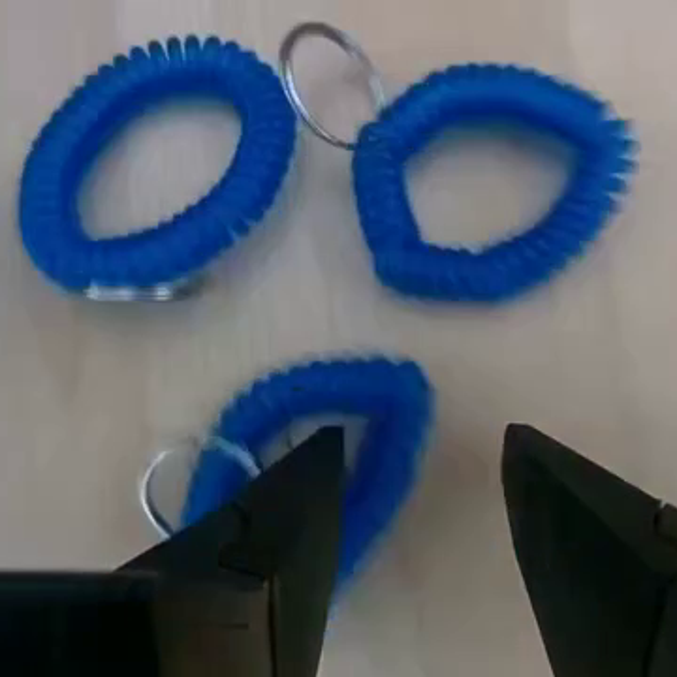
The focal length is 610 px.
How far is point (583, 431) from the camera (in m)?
0.111
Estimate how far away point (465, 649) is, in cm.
10.7
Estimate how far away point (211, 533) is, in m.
0.064
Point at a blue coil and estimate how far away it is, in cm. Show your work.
Position in the image: (211, 68)
Opposite edges: (34, 258), (273, 73)
Apparent size = sqrt((273 - 34)^2 + (258 - 73)^2) = 302 px
Physical size: about 5.4 cm
Depth = focal length * physical size / apparent size = 610 * 5.4 / 302 = 10.9 cm
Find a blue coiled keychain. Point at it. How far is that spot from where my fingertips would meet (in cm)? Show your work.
Where the fingertips would meet: pixel (430, 451), depth: about 11.0 cm
Blue coiled keychain: pixel (488, 93), depth: about 11.0 cm
Ahead = object depth - fingertip depth = 11.0 - 11.0 = 0.0 cm
Right of the fingertips: about 1.1 cm
Down from the fingertips: about -6.5 cm
Total distance = sqrt(ahead^2 + right^2 + down^2) = sqrt(0.0^2 + 1.1^2 + (-6.5)^2) = 6.6 cm
